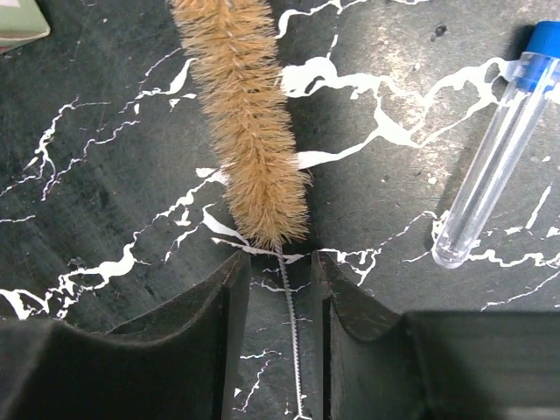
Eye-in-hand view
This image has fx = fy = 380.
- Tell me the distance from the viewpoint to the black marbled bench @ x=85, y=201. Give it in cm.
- 15.2 cm
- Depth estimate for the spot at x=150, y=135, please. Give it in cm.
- 14.0 cm
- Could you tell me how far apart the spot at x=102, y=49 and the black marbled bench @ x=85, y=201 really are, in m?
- 0.058 m
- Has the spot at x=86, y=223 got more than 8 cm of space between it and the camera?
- Yes
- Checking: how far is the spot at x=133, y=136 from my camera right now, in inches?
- 5.5 in
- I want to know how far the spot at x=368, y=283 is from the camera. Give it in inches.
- 6.0 in
